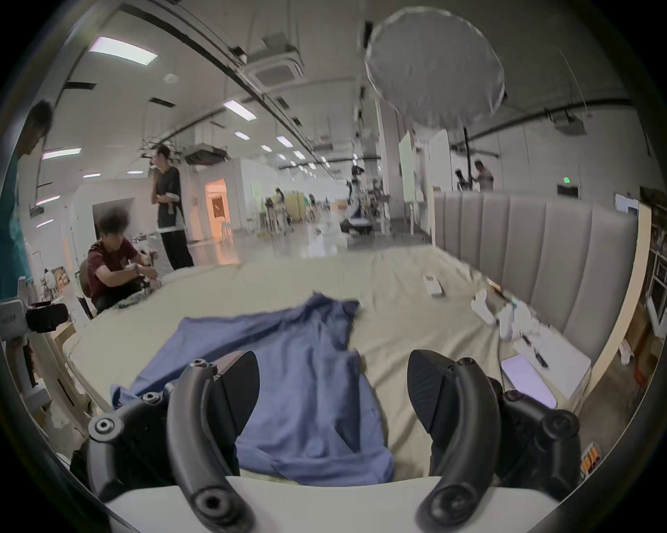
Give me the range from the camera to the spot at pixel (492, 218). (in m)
Estimated at 0.573 m.
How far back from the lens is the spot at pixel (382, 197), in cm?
About 395.8 cm.
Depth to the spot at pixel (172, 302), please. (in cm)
Looks like 71.8 cm.
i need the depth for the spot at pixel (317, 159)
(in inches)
275.9 in from the camera.
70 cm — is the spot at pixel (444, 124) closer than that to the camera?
nope
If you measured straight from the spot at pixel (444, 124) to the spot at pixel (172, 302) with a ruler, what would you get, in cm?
Roughly 183.4 cm in a straight line.
